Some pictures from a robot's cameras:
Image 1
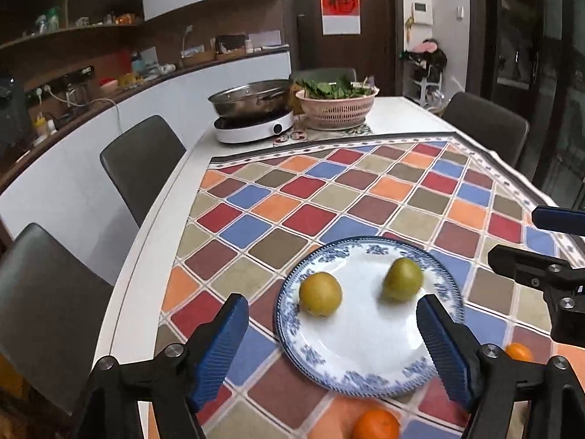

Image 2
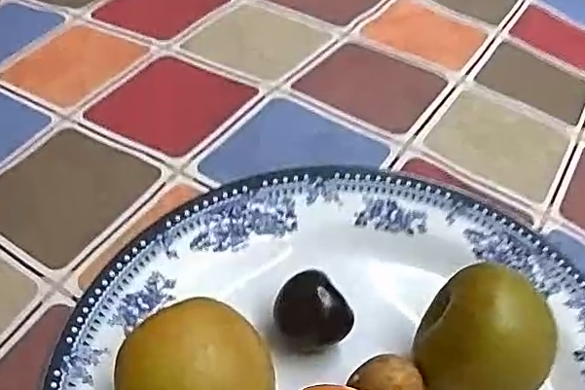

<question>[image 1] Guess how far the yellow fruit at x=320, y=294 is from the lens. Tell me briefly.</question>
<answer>About 27.1 centimetres from the camera.</answer>
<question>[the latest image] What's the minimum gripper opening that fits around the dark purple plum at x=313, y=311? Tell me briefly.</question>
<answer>Around 2.5 centimetres across.</answer>
